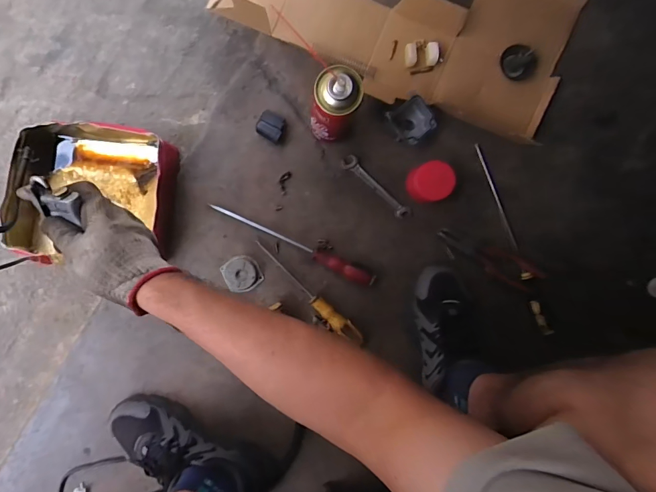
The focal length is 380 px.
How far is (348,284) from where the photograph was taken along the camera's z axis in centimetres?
69.0

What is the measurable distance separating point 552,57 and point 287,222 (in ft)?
1.82

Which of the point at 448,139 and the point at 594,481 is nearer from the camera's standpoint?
the point at 594,481

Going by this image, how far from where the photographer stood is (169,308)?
335mm

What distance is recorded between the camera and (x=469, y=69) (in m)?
0.75

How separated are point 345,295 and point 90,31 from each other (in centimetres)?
67.8

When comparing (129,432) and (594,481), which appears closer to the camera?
(594,481)

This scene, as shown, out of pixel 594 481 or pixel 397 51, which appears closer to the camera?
pixel 594 481

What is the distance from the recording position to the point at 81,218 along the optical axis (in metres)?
0.35

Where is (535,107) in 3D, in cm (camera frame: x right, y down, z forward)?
(36.7, -24.6, 70.5)

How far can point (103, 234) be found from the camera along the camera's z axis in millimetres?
336

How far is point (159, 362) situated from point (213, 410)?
12.8 cm

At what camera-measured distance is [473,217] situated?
2.354 ft

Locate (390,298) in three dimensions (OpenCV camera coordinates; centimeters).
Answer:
(11.1, 9.4, 69.2)

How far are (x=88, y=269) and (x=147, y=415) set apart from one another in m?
0.40

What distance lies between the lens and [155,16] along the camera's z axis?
2.216 ft

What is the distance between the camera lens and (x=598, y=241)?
0.78 metres

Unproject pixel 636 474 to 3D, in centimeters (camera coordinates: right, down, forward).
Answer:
(16.4, 12.2, 21.5)

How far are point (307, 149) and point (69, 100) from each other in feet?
1.49

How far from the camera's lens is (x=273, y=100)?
655 mm

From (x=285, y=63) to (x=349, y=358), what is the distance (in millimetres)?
532
